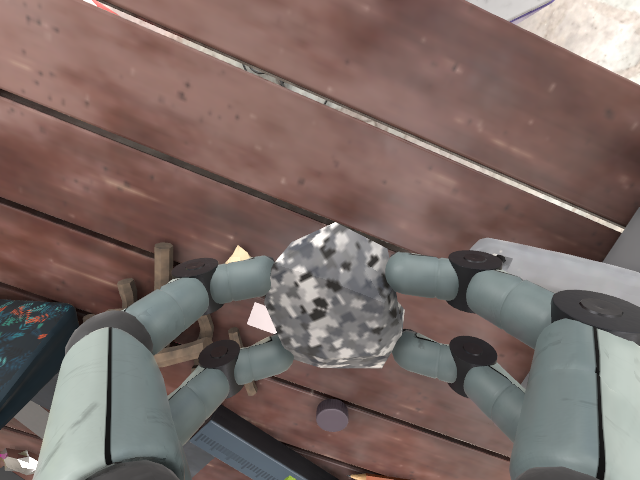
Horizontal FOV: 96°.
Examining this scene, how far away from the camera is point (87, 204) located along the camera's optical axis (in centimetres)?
21.9

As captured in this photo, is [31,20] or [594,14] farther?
[594,14]

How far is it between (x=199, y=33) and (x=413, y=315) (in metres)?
0.25

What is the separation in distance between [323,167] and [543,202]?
15.5cm

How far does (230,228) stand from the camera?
219 millimetres

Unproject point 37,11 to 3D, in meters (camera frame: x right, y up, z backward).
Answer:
(-0.173, 0.140, -0.177)

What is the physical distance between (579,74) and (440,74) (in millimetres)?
82

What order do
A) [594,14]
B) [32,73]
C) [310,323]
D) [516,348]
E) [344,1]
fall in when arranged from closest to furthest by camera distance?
1. [310,323]
2. [344,1]
3. [32,73]
4. [516,348]
5. [594,14]

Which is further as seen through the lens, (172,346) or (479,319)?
(172,346)

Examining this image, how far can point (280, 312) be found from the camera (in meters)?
0.11

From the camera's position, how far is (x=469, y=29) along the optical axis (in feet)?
0.55

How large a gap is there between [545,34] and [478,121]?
0.93 m

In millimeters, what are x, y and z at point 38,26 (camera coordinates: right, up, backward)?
(-175, 133, -180)

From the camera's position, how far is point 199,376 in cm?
10.4

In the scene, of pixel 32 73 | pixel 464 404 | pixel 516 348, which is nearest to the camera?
pixel 32 73

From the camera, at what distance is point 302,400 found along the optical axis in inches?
10.86

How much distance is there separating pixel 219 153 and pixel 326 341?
6.00 inches

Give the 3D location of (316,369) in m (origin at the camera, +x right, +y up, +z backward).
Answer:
(-0.003, -0.118, -0.262)

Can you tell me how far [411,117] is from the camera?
0.611 ft

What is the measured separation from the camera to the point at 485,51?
17.2 centimetres

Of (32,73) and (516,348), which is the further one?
(516,348)

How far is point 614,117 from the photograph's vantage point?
180 mm

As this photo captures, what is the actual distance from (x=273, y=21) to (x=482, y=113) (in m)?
0.14
